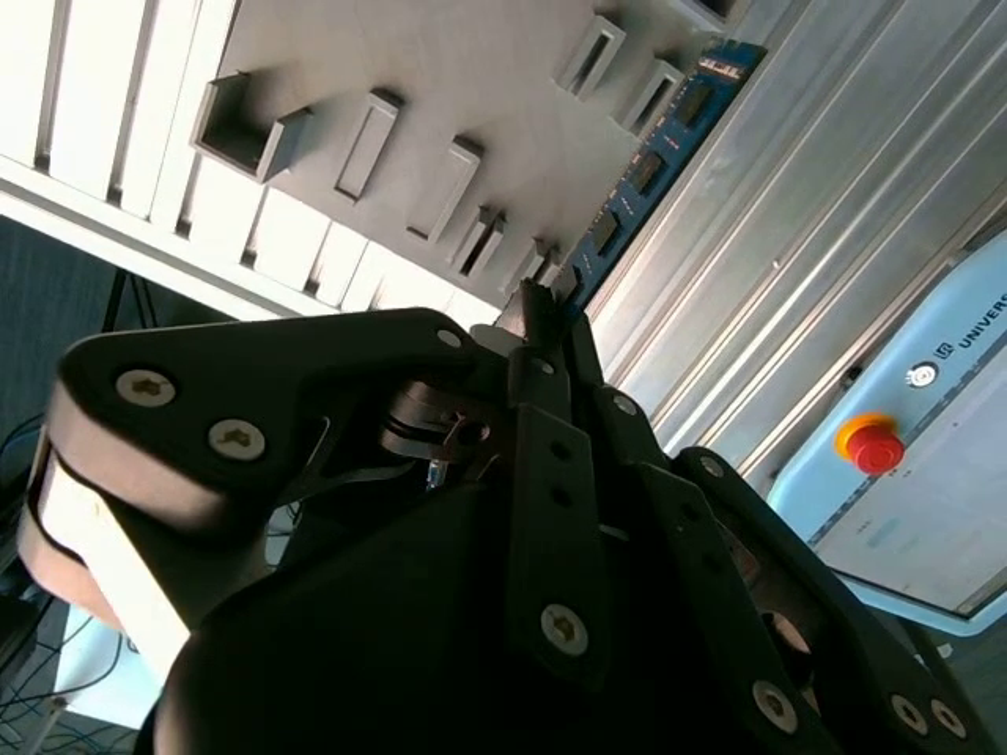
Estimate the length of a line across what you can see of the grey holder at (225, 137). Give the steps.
Real size ≈ 4.8 cm
Edges: (202, 102), (296, 149)
Apparent size = √((296 − 202)² + (149 − 102)²) = 105 px
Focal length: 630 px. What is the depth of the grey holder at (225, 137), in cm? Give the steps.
Distance = focal length × real size / apparent size = 630 × 4.8 / 105 = 28.8 cm
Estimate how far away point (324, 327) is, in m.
0.104
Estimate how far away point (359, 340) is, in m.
0.105
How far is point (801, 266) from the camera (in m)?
0.363
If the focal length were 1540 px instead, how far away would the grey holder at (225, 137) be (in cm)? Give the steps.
Distance = focal length × real size / apparent size = 1540 × 4.8 / 105 = 70.4 cm
